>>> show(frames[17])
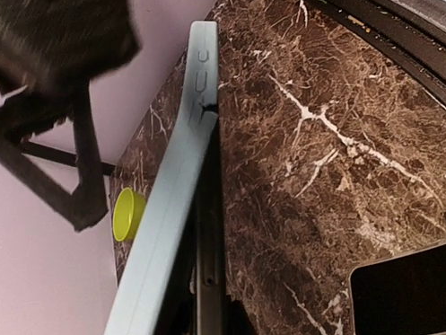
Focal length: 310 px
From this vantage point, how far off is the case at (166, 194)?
3.0 inches
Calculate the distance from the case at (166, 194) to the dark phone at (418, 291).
9.2 inches
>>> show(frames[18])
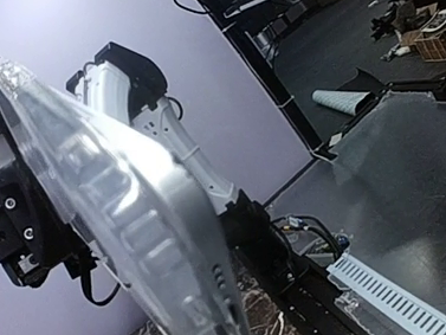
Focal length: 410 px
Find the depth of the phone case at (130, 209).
2.5 inches
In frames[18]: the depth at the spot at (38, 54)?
29.1 inches
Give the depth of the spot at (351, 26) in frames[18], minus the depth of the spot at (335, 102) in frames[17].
181.1 inches
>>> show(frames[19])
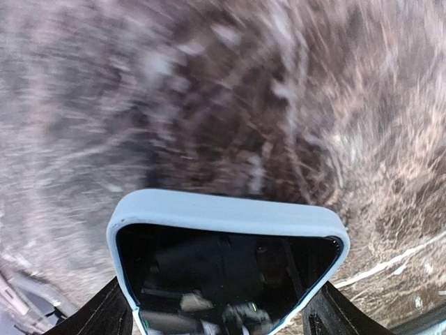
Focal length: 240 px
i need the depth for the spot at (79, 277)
5.3 inches
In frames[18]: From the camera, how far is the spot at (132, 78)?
20.6 inches
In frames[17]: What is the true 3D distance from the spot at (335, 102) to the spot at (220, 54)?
11.5 inches
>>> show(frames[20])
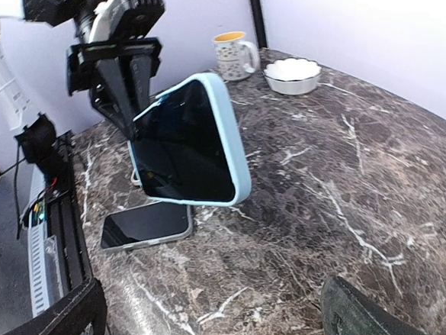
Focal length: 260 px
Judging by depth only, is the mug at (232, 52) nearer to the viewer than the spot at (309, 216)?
no
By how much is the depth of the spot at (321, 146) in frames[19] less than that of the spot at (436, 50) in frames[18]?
103.0 inches
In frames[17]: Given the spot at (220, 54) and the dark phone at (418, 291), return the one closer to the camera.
the dark phone at (418, 291)
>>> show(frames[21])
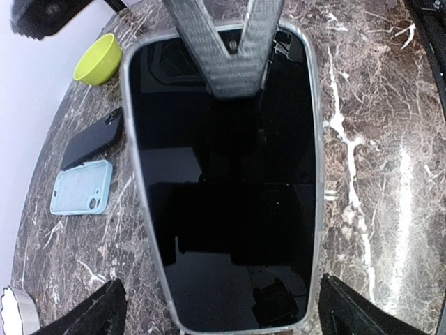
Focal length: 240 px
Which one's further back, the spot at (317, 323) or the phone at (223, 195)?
the spot at (317, 323)
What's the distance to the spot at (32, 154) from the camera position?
18.5 inches
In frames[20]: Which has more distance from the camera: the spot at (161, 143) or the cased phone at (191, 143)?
the spot at (161, 143)
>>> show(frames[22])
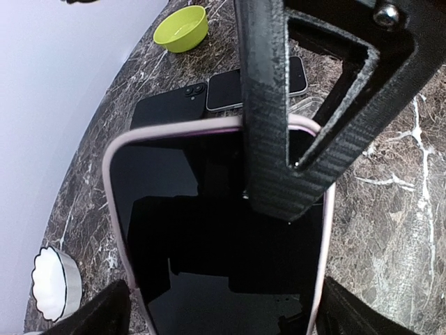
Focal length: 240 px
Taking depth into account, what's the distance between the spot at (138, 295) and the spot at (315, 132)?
3.6 inches
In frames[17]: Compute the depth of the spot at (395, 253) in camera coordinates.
9.3 inches
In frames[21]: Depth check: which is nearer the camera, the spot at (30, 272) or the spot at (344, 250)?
the spot at (344, 250)
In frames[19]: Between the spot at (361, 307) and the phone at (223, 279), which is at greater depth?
the spot at (361, 307)
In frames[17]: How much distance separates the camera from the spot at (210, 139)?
3.4 inches
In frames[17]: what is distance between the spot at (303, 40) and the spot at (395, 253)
11.4 inches
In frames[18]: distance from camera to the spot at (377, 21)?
162.5 inches
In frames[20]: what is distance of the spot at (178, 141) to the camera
6.5 inches
